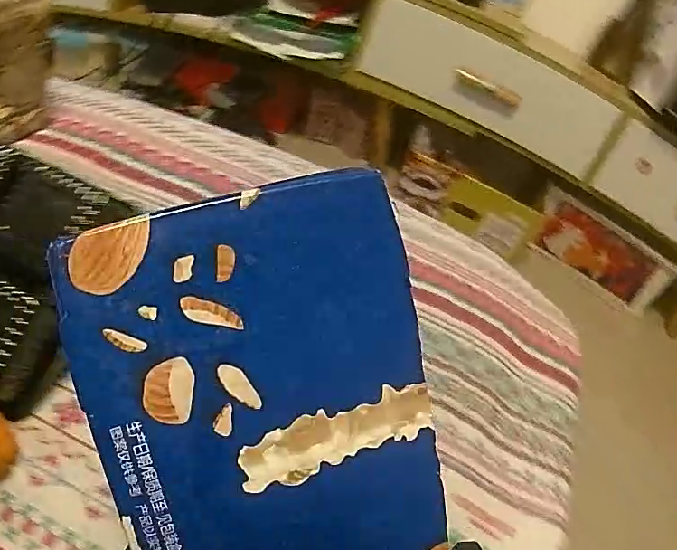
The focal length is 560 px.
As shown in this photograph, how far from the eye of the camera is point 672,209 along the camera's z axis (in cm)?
94.7

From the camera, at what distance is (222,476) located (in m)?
0.080

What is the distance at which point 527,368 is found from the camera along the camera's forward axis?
1.137 feet

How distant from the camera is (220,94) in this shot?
1.037 metres

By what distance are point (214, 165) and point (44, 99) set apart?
0.147 metres

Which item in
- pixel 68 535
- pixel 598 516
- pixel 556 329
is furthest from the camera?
pixel 598 516

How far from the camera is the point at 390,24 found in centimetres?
94.2

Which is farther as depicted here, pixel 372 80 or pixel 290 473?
pixel 372 80

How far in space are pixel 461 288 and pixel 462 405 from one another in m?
0.102

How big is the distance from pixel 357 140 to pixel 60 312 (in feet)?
3.687

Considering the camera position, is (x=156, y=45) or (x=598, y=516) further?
(x=156, y=45)

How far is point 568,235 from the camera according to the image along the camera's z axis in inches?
43.47

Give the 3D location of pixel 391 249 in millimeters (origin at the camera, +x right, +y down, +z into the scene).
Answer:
(9, -4, 93)

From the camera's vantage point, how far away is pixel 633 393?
0.907 metres

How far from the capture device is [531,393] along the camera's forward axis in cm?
33.1

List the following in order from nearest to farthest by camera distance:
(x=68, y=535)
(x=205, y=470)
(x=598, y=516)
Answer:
(x=205, y=470), (x=68, y=535), (x=598, y=516)

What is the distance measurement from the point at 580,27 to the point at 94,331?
1.280 metres

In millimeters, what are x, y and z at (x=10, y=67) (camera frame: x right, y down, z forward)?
(-225, -164, 331)

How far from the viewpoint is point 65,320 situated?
0.074 m

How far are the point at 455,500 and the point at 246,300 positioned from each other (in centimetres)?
20.9

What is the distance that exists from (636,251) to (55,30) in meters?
1.370

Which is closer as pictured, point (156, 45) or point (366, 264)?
point (366, 264)

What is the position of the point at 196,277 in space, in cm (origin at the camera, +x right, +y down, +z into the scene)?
(-2.1, 0.0, 8.2)
